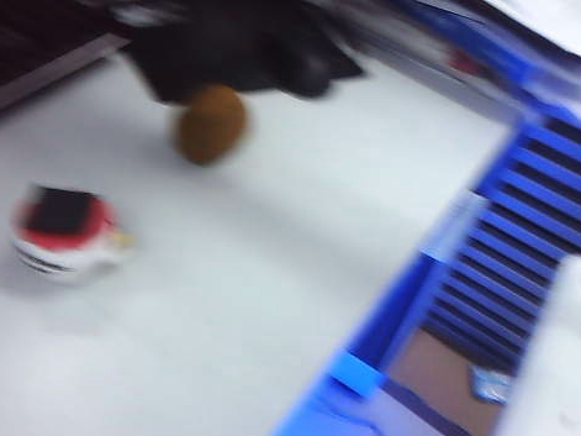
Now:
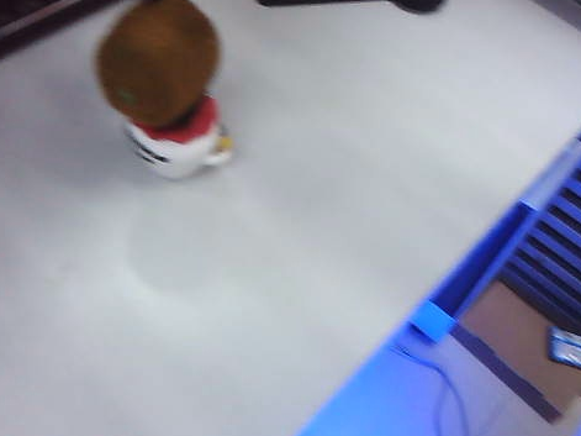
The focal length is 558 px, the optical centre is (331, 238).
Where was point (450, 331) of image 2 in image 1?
[381, 386]
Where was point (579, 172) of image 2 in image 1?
[480, 221]
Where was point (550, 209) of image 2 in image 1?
[461, 257]
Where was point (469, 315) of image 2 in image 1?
[397, 367]
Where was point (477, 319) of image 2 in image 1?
[406, 370]
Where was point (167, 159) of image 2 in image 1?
[60, 267]
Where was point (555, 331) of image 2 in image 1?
[477, 371]
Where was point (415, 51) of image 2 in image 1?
[307, 133]
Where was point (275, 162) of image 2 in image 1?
[175, 254]
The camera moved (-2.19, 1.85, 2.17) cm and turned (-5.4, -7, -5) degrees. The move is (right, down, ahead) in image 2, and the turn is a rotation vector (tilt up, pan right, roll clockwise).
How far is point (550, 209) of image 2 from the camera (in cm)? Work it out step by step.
In image 1: (461, 257)
Lens distortion: small
With the camera's turn undone = (461, 257) rotated by (5.4, 7, 5) degrees = (535, 219)
Shift in x = 535 - 550 = -15 px
Pixels from centre = 535 - 331 = 204 px
Depth = (focal length * move right - pixels from centre * move ahead) / shift = (558 * (-2.19) - 204 * 2.17) / (-15) = (-1222.02 - 442.68) / (-15) = -1664.7 / (-15) = 111.0 cm
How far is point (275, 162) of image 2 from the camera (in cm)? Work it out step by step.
In image 1: (175, 254)
Lens distortion: small
With the camera's turn undone = (175, 254) rotated by (5.4, 7, 5) degrees = (248, 191)
Shift in y = 191 - 162 = 29 px
Pixels from centre = 191 - 238 = -47 px
Depth = (focal length * move down - pixels from centre * move ahead) / shift = (558 * 1.85 - (-47) * 2.17) / 29 = (1032.3 - (-101.99)) / 29 = 1134.29 / 29 = 39.1 cm
